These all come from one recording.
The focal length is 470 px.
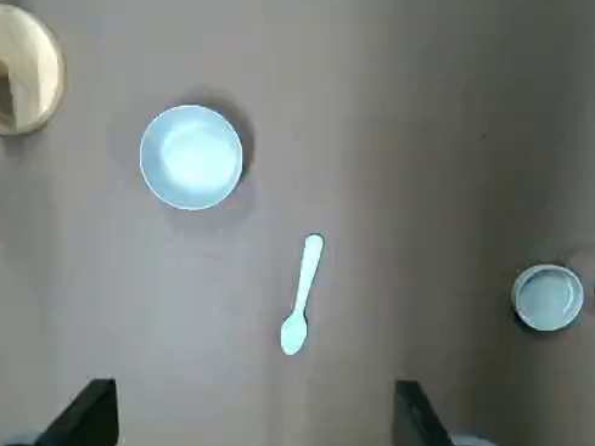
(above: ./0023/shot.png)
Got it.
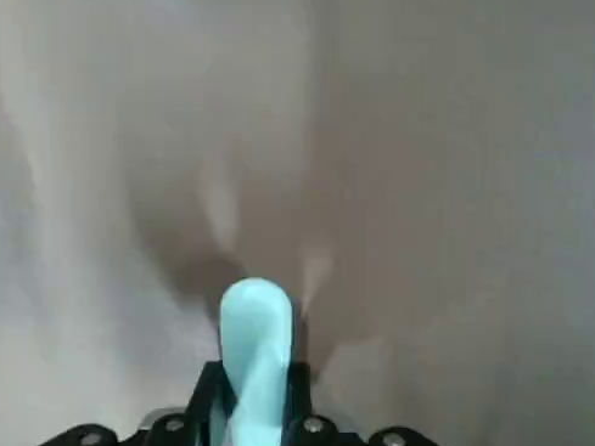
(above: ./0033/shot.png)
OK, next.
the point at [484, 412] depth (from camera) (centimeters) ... 16.8
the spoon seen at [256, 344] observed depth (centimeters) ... 14.1
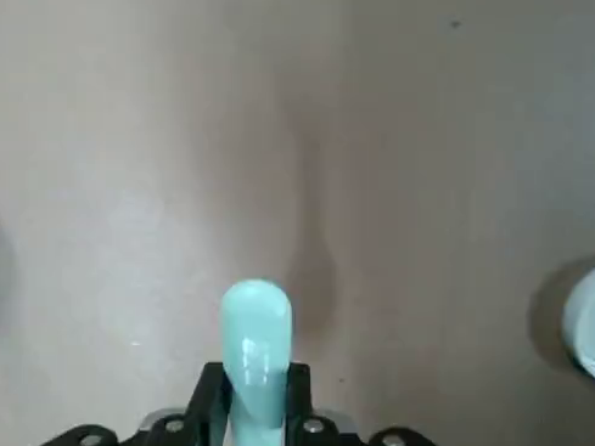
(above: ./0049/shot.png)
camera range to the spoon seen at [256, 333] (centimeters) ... 13.3
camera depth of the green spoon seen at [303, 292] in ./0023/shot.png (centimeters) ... 60.7
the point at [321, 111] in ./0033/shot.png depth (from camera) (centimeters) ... 13.9
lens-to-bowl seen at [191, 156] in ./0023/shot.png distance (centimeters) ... 57.8
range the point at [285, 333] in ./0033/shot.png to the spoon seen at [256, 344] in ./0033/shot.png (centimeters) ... 0.9
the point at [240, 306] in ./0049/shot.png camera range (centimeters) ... 13.1
